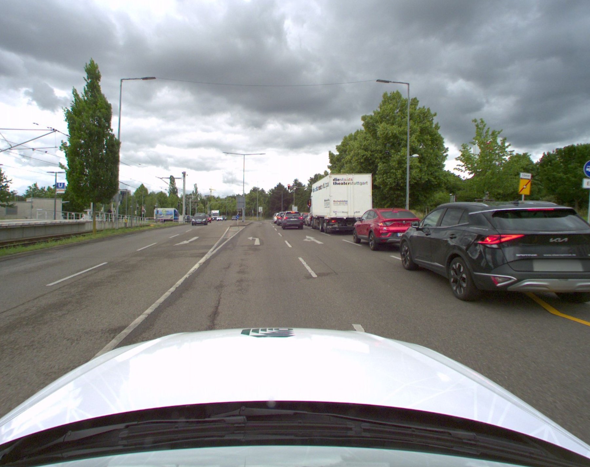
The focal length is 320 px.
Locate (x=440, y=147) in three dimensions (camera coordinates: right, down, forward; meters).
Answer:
(13.53, -8.05, 30.90)

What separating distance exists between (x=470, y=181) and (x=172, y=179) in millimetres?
40977

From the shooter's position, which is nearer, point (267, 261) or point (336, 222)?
point (267, 261)

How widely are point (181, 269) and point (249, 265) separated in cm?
181

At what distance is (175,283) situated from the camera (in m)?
6.53

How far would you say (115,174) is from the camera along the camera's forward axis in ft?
62.7

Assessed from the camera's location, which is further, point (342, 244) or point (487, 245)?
point (342, 244)

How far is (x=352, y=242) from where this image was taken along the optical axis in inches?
589

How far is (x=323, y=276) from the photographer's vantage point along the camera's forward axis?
24.5ft

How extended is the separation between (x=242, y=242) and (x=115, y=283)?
30.1ft

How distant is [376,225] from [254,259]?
15.5ft

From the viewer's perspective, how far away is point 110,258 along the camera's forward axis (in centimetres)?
1005

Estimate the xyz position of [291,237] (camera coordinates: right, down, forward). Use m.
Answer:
(-0.23, 0.19, 18.40)

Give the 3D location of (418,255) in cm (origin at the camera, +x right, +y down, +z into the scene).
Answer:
(273, 47, 753)

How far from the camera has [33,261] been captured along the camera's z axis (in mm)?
9503

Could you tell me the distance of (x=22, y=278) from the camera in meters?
6.93

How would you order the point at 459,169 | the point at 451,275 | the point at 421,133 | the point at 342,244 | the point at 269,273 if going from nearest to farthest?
the point at 451,275
the point at 269,273
the point at 342,244
the point at 459,169
the point at 421,133

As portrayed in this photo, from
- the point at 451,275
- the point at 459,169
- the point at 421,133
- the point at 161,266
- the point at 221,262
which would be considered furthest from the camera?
the point at 421,133

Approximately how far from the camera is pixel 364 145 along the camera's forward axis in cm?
2816

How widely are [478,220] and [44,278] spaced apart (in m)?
9.01

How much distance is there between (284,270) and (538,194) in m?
63.1

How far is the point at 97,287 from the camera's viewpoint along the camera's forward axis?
6174 mm
